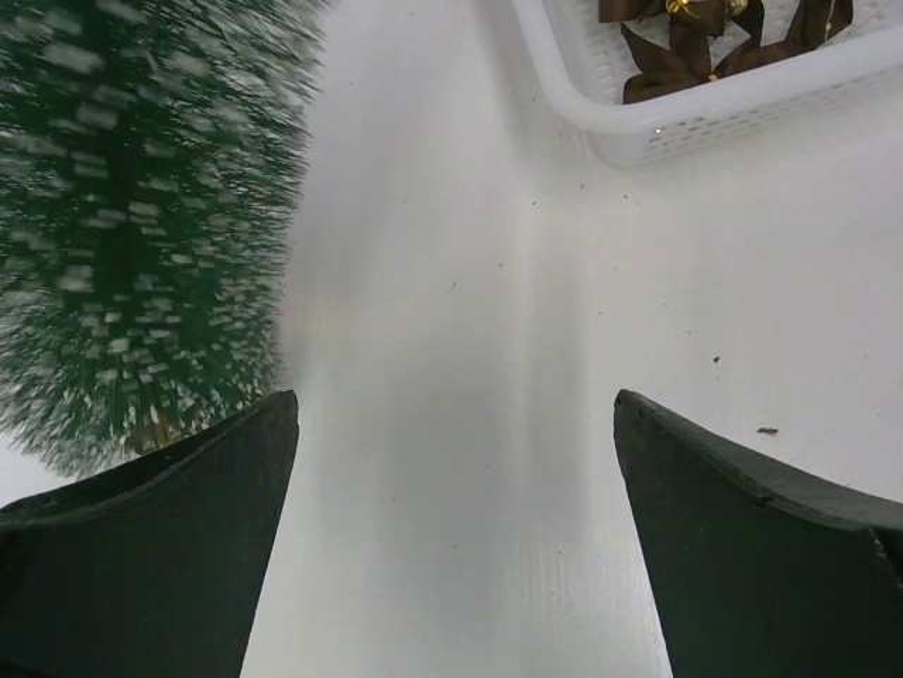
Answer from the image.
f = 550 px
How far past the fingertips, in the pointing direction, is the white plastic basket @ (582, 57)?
about 30.3 centimetres
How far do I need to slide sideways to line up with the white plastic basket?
8.5 centimetres right
